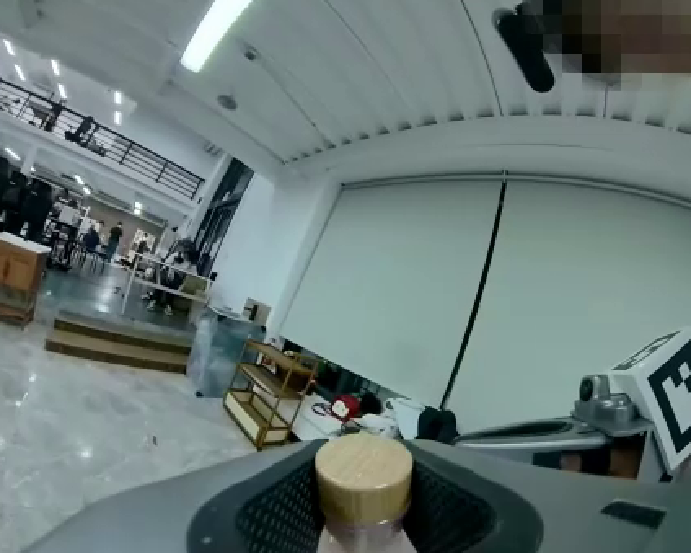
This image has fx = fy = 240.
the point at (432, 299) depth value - 168.2 centimetres
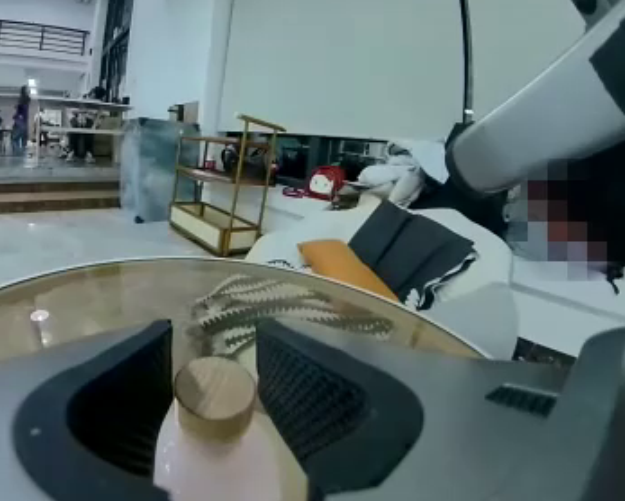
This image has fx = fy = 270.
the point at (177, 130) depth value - 163.6 centimetres
